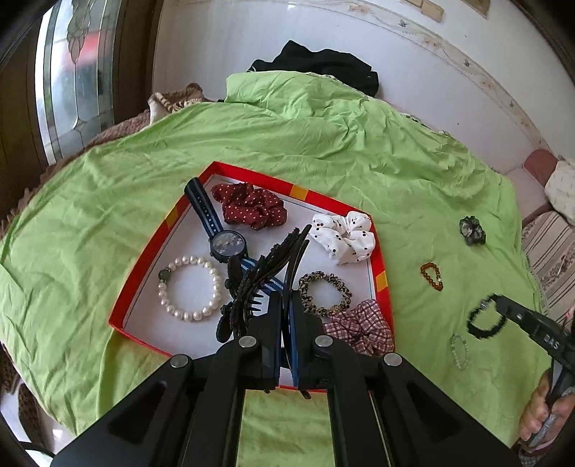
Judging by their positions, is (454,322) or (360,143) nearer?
(454,322)

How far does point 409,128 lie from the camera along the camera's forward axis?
0.491 meters

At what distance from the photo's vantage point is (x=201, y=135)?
0.404 metres

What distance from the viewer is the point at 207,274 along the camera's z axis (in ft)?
0.701

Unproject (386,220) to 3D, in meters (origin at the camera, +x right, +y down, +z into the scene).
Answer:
(0.195, -0.039, 0.394)

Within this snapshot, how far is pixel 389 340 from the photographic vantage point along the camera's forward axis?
183mm

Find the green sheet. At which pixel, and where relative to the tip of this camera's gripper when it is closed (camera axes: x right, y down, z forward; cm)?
(323,144), offset (9.2, -26.6, 36.0)

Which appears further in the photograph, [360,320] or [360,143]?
[360,143]

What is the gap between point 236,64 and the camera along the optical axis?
694 millimetres

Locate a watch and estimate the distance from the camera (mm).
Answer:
[226,244], 235 mm

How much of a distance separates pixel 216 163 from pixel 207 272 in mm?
179

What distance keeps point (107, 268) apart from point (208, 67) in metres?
0.975

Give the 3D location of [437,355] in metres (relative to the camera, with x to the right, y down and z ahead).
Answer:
(0.207, 0.158, 0.219)

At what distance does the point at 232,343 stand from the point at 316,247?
0.221 meters

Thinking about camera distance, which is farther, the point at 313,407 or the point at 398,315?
the point at 398,315

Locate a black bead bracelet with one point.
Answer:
(485,320)

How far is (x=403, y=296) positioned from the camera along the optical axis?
28.0 centimetres

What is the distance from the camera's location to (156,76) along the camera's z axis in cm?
69.4

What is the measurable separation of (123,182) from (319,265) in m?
0.308

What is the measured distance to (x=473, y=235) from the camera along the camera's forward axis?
0.442 meters
